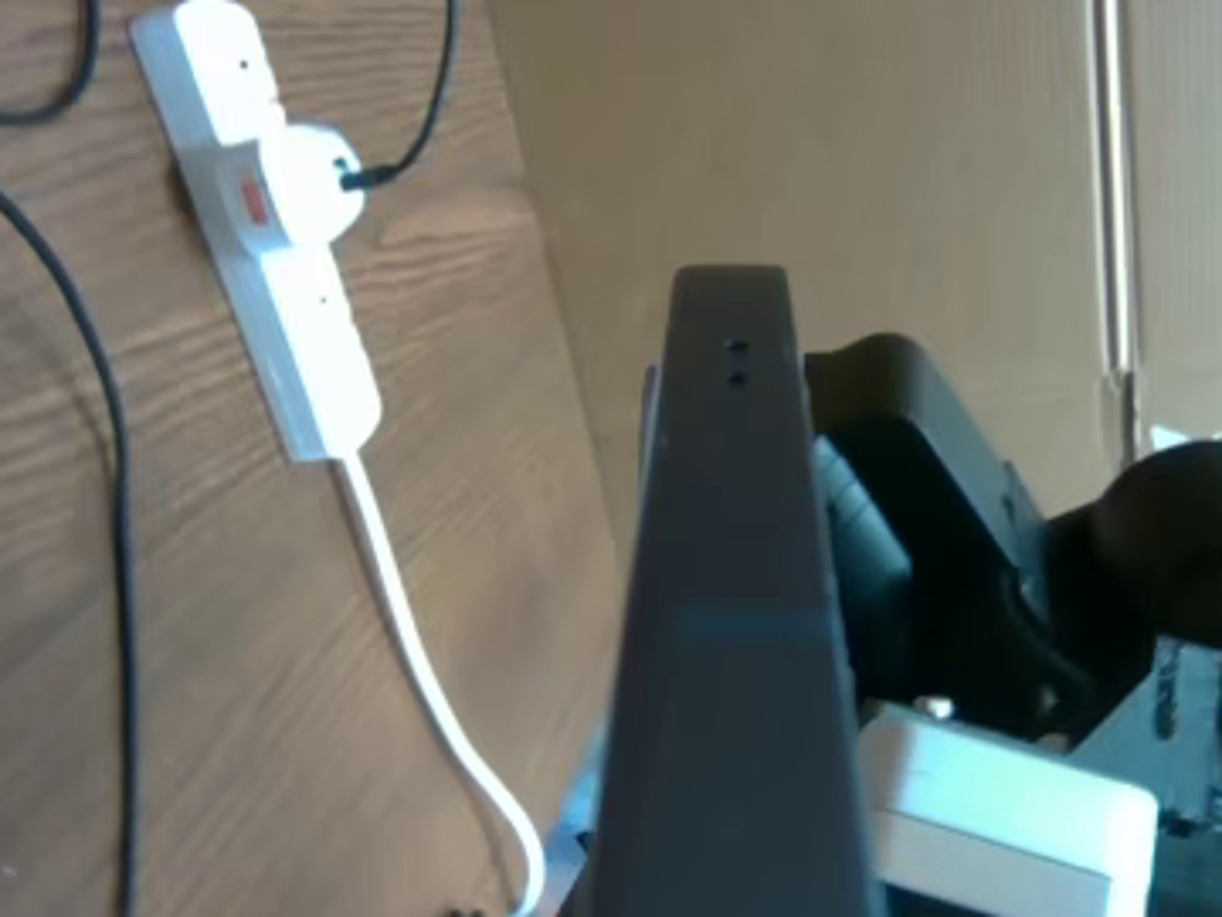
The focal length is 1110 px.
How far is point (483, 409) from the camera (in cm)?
73.9
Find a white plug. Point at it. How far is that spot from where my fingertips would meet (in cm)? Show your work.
Where the fingertips would meet: pixel (714, 892), depth ≈ 9.5 cm
White plug: pixel (266, 164), depth ≈ 45.0 cm
Forward = object depth - fingertip depth = 45.0 - 9.5 = 35.5 cm
Right of the fingertips ≈ -18.7 cm
Down from the fingertips ≈ -17.2 cm
Straight-line distance = √(forward² + right² + down²) = √(35.5² + (-18.7)² + (-17.2)²) = 43.7 cm
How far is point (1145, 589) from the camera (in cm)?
24.8
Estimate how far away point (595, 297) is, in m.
0.891
